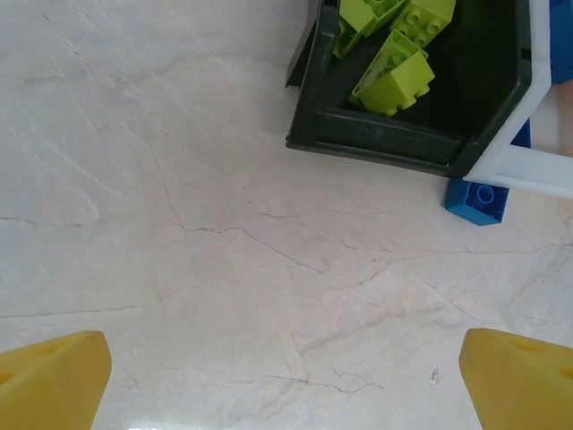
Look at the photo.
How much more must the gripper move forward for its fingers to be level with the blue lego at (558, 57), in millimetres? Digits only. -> 226
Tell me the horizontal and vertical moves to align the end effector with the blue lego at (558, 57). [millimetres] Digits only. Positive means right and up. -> [213, 64]
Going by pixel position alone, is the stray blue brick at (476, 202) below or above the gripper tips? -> above
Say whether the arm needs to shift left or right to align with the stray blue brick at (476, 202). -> right
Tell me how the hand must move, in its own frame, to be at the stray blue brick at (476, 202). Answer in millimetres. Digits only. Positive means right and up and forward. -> [132, -23, 148]
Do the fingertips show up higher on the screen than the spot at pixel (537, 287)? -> no
